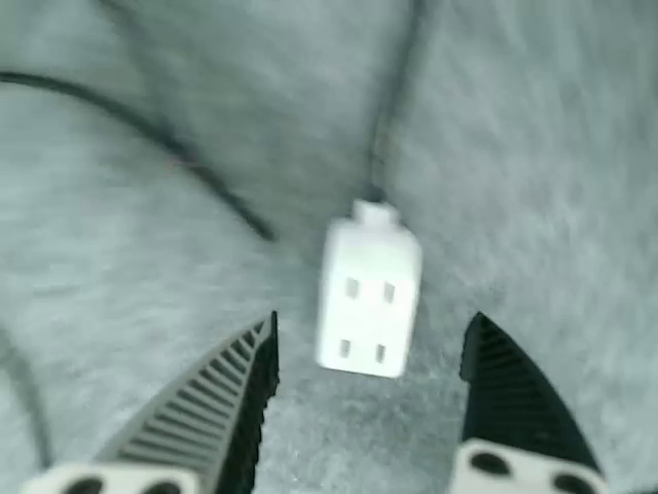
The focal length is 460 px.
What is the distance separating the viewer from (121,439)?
0.264ft

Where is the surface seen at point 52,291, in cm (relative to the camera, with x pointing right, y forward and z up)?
(-10.7, 18.1, -1.7)

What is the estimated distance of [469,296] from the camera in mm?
168

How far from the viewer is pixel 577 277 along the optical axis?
16.3 cm

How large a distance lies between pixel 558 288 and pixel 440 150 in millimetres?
65

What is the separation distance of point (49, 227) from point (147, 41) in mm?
78

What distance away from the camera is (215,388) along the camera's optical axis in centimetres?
9.5

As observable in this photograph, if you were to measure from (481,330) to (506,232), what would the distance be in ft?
0.19

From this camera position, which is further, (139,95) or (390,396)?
(390,396)

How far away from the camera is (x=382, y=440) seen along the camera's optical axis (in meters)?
0.19

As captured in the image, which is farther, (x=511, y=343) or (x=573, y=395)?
(x=573, y=395)

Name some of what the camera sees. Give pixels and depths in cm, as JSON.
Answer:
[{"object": "white outlet socket", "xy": [367, 292], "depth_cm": 15.0}, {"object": "grey felt", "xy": [122, 267], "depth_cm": 17.5}]

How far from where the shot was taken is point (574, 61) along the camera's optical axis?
14.1cm

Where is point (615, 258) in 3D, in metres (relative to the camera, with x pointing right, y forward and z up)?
(0.099, 0.160, -0.004)

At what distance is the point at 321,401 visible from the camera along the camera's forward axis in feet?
0.61

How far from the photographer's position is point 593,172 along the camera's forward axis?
0.496 feet

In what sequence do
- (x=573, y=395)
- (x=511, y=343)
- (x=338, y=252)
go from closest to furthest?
(x=511, y=343) < (x=338, y=252) < (x=573, y=395)

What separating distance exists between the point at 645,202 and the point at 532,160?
0.132 ft
